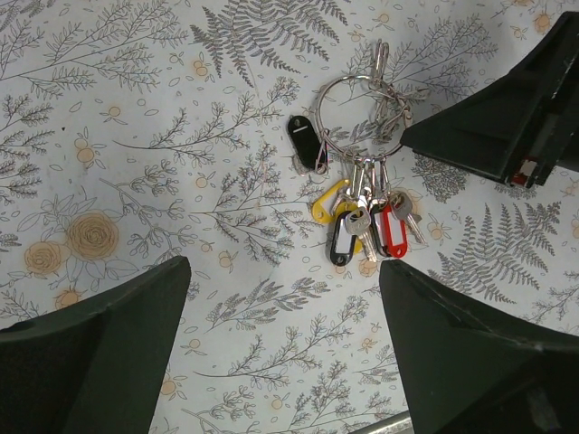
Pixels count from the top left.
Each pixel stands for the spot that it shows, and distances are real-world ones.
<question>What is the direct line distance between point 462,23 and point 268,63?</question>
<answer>191 mm</answer>
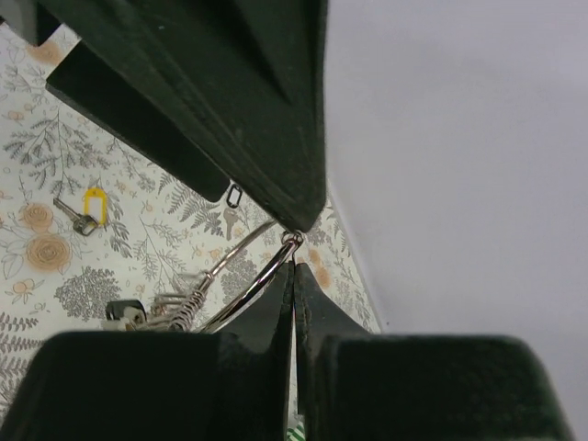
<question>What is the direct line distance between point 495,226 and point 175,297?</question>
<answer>515 mm</answer>
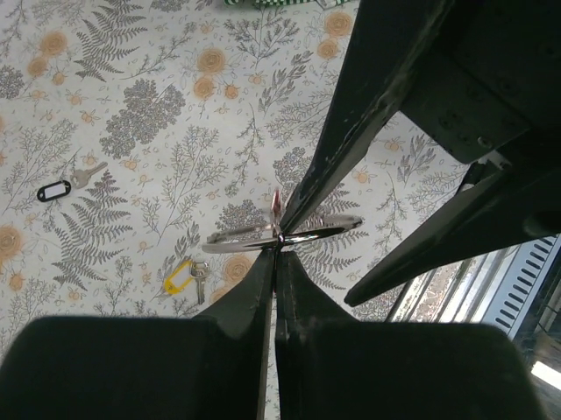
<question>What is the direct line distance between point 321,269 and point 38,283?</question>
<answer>363 mm</answer>
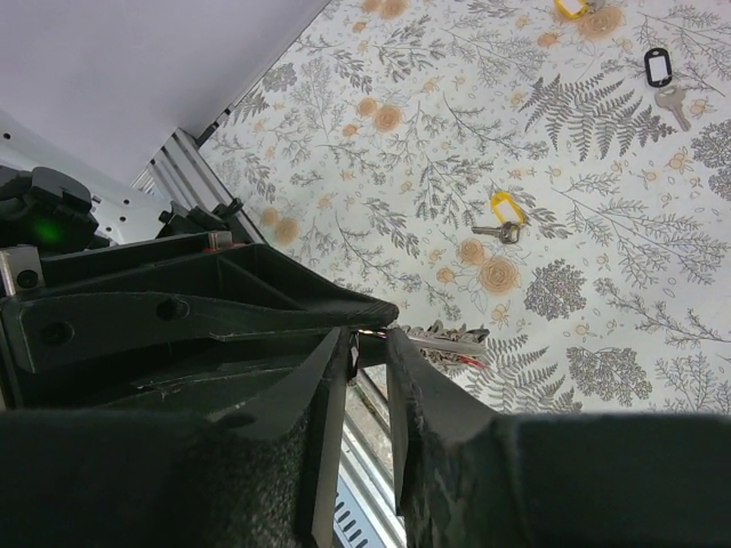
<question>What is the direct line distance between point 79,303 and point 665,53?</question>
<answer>568 mm</answer>
